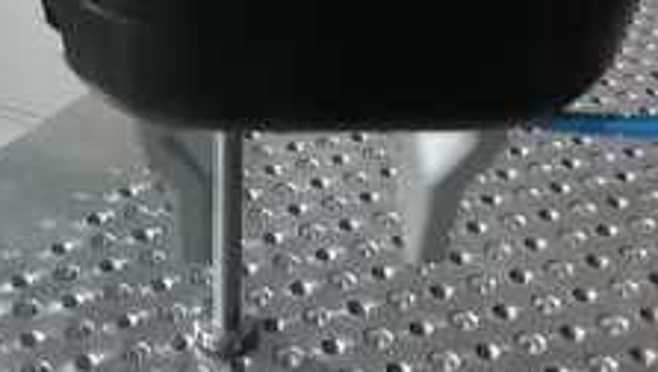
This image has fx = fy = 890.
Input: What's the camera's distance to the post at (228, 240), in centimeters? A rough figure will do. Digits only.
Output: 25
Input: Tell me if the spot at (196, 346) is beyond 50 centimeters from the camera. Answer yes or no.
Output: no
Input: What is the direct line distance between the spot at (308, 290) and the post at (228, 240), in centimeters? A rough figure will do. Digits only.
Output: 5
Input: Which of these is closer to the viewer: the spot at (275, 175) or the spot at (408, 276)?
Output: spot at (408, 276)
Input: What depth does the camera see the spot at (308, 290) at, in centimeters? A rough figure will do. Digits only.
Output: 29
